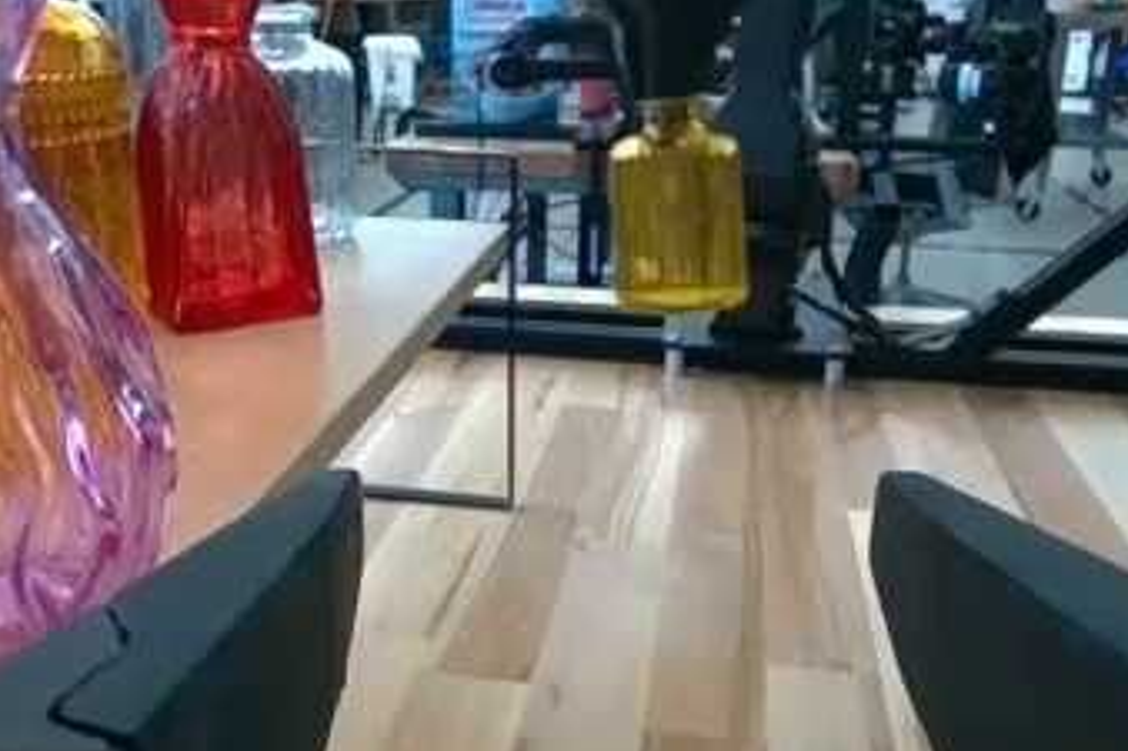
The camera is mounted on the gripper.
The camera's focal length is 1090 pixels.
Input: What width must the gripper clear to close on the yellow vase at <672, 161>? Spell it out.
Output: Six centimetres
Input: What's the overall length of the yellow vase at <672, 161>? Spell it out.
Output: Ten centimetres
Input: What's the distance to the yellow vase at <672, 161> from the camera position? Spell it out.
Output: Forty-nine centimetres
